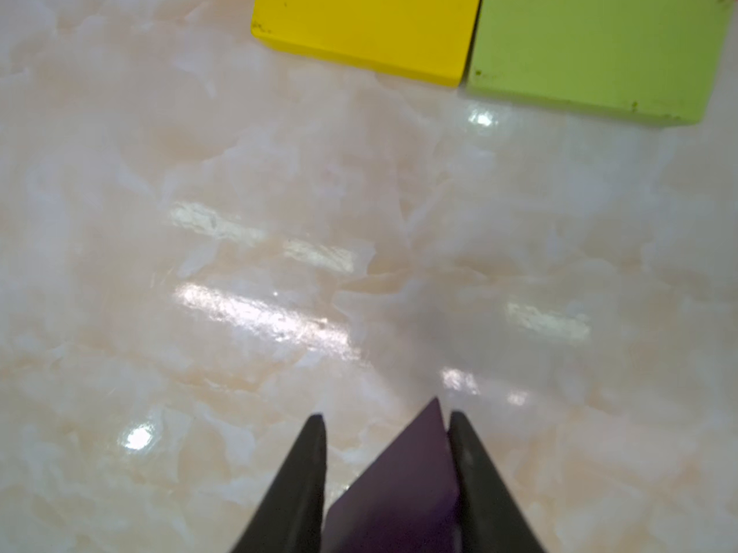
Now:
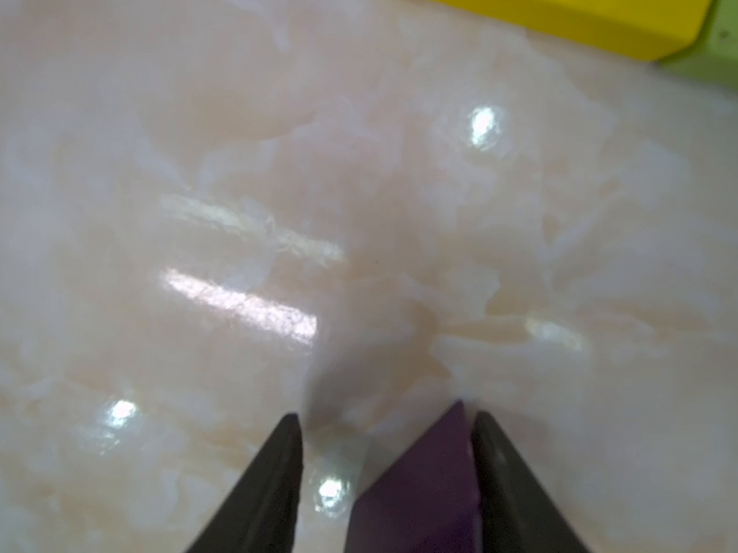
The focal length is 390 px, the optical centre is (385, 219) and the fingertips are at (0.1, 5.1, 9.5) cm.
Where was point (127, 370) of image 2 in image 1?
[121, 333]
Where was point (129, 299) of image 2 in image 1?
[119, 281]
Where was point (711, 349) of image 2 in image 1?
[527, 288]
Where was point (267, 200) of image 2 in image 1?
[210, 202]
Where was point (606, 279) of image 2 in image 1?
[448, 242]
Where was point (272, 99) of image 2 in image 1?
[208, 131]
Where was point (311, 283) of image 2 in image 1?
[245, 259]
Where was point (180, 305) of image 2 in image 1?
[155, 283]
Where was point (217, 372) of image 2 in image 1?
[184, 329]
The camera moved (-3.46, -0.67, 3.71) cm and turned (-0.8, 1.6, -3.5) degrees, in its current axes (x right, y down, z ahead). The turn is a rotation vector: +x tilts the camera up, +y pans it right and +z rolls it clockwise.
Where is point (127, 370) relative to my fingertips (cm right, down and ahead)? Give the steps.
Same point in image 1: (121, 333)
Lens distortion: small
Corrected for the turn = (121, 333) rotated by (0.8, -1.6, 3.5) degrees = (99, 312)
Parallax in y = 312 - 370 = -58 px
Pixels from centre = 312 - 219 = 93 px
Depth = (focal length * move down - pixels from centre * move ahead) / parallax = (390 * (-0.67) - 93 * 3.71) / (-58) = (-261.3 - 345.03) / (-58) = -606.33 / (-58) = 10.5 cm
Right of the camera ≈ -7.0 cm
Down from the camera ≈ 3.8 cm
From the fingertips = (right, down, depth) - fingertips = (-7.0, 3.8, 10.5) - (0.1, 5.1, 9.5) = (-7.1, -1.3, 1.0) cm
Between the fingers? no
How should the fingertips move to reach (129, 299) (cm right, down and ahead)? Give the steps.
Same point in image 1: (119, 281)
Lens distortion: small
Corrected for the turn = (119, 281) rotated by (0.8, -1.6, 3.5) degrees = (100, 260)
Parallax in y = 260 - 299 = -39 px
Pixels from centre = 260 - 219 = 41 px
Depth = (focal length * move down - pixels from centre * move ahead) / parallax = (390 * (-0.67) - 41 * 3.71) / (-39) = (-261.3 - 152.11) / (-39) = -413.41 / (-39) = 10.6 cm
Right of the camera ≈ -7.0 cm
Down from the camera ≈ 2.0 cm
From the fingertips = (right, down, depth) - fingertips = (-7.0, 2.0, 10.6) - (0.1, 5.1, 9.5) = (-7.1, -3.1, 1.1) cm
Between the fingers? no
